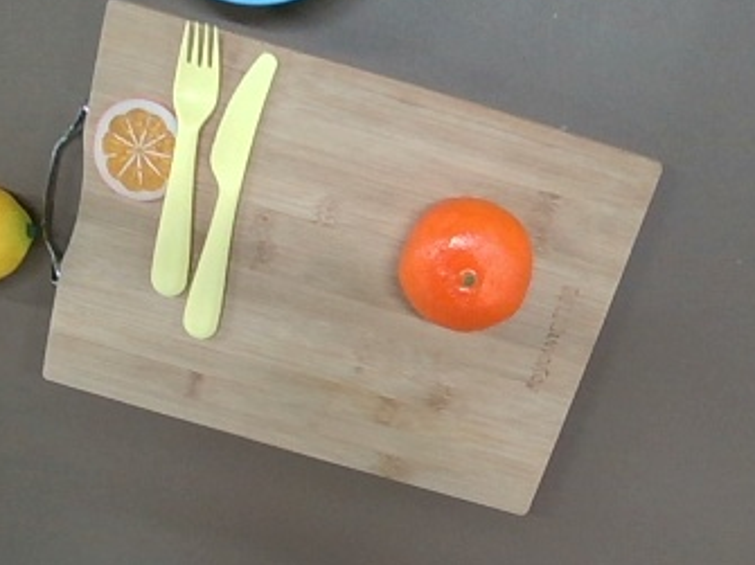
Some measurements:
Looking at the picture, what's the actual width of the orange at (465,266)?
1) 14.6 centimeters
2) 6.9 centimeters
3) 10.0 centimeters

2

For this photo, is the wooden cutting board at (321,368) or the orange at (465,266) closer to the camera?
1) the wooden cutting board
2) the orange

2

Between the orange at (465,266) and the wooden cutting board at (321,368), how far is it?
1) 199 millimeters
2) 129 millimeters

2

